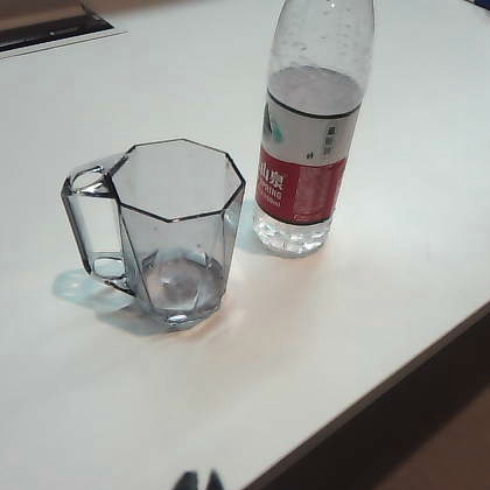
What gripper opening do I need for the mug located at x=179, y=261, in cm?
10.4

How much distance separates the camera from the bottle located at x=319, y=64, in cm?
31.5

